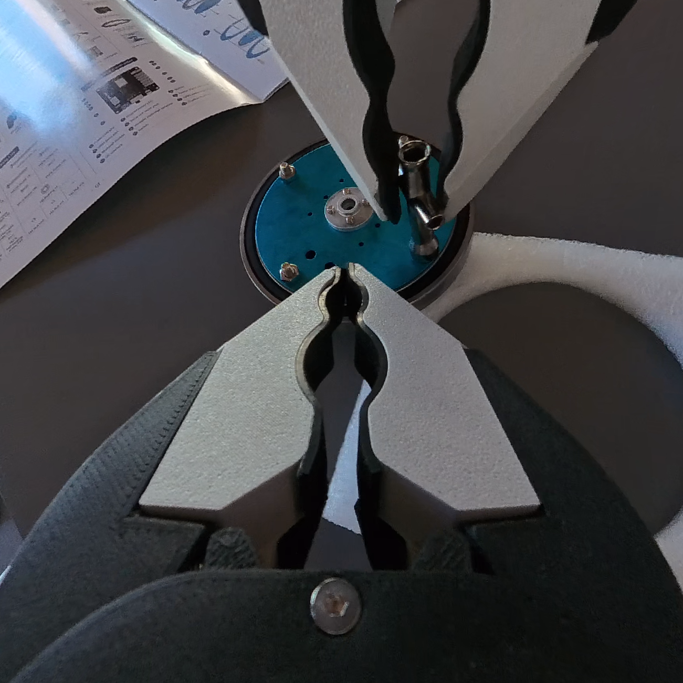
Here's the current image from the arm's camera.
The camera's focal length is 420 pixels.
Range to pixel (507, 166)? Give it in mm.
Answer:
185
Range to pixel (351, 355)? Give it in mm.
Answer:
168
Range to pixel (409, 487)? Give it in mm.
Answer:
69
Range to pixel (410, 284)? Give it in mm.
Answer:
149
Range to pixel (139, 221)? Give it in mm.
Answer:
224
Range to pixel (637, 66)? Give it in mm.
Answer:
190
